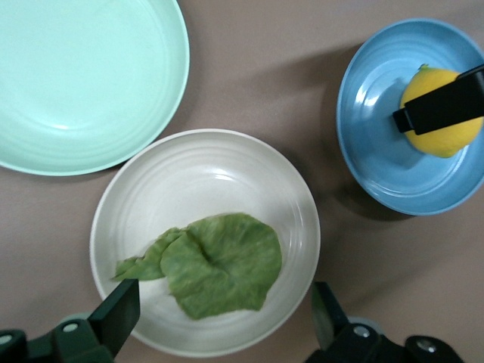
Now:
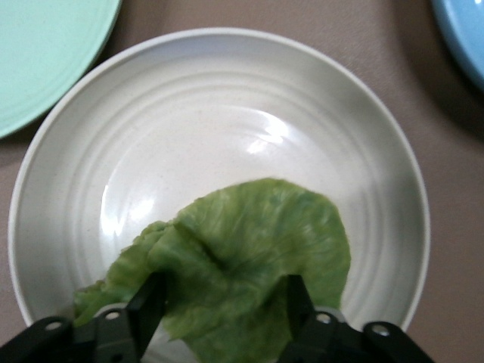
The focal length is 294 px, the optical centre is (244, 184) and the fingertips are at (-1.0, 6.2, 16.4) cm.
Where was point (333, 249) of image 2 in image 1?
[272, 256]
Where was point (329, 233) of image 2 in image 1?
[271, 246]
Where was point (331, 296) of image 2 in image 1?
[268, 284]
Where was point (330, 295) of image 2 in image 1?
[267, 283]
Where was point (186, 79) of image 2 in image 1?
[200, 148]
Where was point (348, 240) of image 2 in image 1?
[281, 252]
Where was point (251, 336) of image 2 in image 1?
[217, 299]
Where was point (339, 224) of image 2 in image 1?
[277, 242]
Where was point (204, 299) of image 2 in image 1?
[196, 276]
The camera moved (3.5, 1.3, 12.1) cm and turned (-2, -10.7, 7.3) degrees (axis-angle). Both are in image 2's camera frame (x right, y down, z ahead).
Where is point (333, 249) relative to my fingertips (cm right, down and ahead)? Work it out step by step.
In image 1: (272, 256)
Lens distortion: small
Without the rotation = (272, 256) rotated by (2, 10.7, -7.3) degrees = (337, 240)
Parallax in y = 240 - 249 = -9 px, too small to triangulate
Depth by eye ≈ 14.6 cm
Right of the camera = (x - centre x) * depth / focal length = (333 - 244) * 14.6 / 294 = 4.4 cm
Down from the camera = (y - centre y) * depth / focal length = (249 - 184) * 14.6 / 294 = 3.2 cm
Offset = (right, down, depth) - fingertips = (4.4, 3.2, 14.6) - (-1.0, 6.2, 16.4) = (5.4, -3.0, -1.8) cm
Is that point where the fingertips would close? no
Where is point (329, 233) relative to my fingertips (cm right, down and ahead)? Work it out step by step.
In image 1: (271, 246)
Lens distortion: small
Without the rotation = (271, 246) rotated by (2, 10.7, -7.3) degrees = (335, 230)
Parallax in x = 335 - 329 = 6 px, too small to triangulate
Depth by eye ≈ 14.6 cm
Right of the camera = (x - centre x) * depth / focal length = (329 - 244) * 14.6 / 294 = 4.2 cm
Down from the camera = (y - centre y) * depth / focal length = (233 - 184) * 14.6 / 294 = 2.4 cm
Offset = (right, down, depth) - fingertips = (4.2, 2.4, 14.6) - (-1.0, 6.2, 16.4) = (5.2, -3.8, -1.8) cm
Is that point where the fingertips would close? no
